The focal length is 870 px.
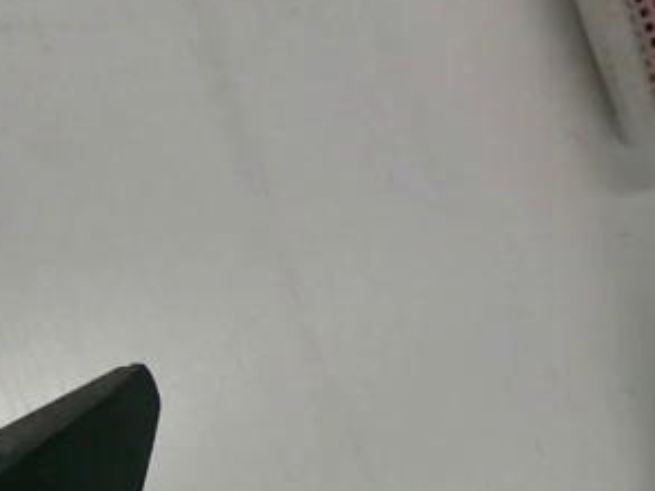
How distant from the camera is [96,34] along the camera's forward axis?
388 mm

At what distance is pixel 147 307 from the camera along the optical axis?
366 mm

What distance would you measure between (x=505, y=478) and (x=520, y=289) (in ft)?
0.373

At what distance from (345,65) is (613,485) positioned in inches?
11.90

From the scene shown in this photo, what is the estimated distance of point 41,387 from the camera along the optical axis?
333 millimetres

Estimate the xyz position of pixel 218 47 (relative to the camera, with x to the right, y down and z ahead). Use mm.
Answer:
(-51, -93, 425)

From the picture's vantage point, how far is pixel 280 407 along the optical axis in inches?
15.42

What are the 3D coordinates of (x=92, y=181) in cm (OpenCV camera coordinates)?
(-9.5, -2.6, 36.8)

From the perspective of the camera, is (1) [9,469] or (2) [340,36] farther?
(2) [340,36]

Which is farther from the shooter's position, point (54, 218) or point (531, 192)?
point (531, 192)

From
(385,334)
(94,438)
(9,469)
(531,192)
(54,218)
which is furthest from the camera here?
(531,192)

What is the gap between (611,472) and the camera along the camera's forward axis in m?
0.525

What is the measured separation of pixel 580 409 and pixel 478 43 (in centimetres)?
23.8

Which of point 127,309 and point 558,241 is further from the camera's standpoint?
point 558,241

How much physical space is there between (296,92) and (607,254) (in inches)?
10.15

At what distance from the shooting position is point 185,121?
40.3 centimetres

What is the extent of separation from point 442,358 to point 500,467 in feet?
0.228

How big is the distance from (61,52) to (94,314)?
111 mm

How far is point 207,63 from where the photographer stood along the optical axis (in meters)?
0.418

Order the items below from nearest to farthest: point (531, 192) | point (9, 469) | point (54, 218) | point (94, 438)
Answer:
point (9, 469)
point (94, 438)
point (54, 218)
point (531, 192)

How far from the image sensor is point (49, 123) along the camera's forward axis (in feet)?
1.192

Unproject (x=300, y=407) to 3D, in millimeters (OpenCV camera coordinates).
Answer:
(-12, 74, 398)

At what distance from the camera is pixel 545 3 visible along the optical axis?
606 millimetres
